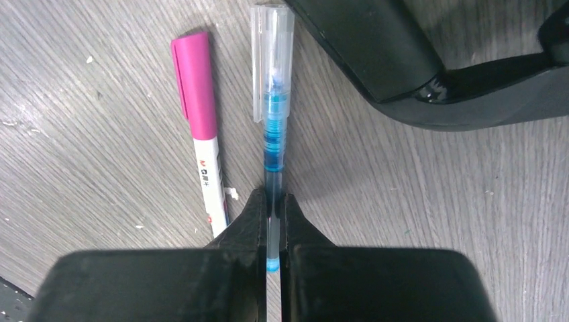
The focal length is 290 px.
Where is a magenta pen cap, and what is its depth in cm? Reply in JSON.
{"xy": [190, 46], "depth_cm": 9.9}
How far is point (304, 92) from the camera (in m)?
0.117
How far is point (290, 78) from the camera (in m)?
0.110
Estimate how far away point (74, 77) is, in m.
0.117
